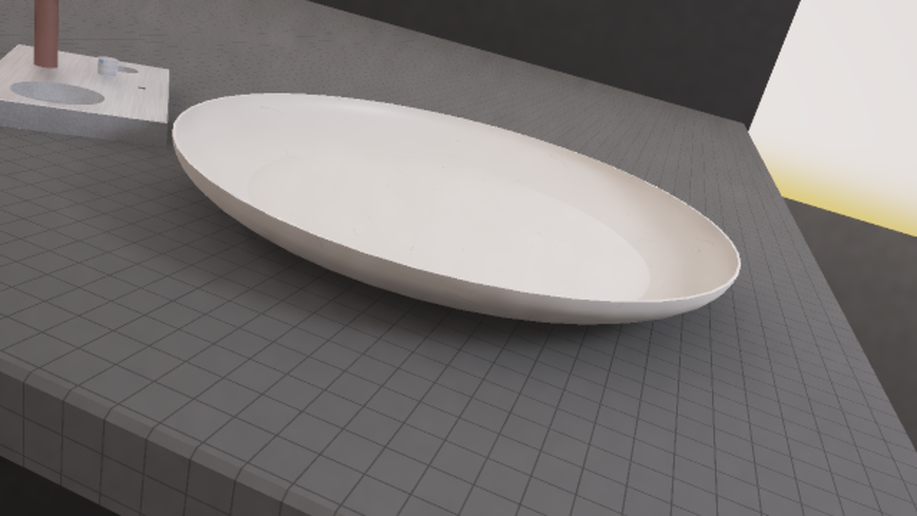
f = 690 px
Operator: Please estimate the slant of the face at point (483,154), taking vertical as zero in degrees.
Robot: 61 degrees
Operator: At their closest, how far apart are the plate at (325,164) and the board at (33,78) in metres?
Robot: 0.02 m
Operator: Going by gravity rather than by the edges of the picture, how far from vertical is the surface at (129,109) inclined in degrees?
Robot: 89 degrees
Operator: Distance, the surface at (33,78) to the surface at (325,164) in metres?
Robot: 0.16 m
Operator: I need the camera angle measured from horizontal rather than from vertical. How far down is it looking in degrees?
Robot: 21 degrees
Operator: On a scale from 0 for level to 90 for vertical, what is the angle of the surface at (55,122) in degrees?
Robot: 90 degrees
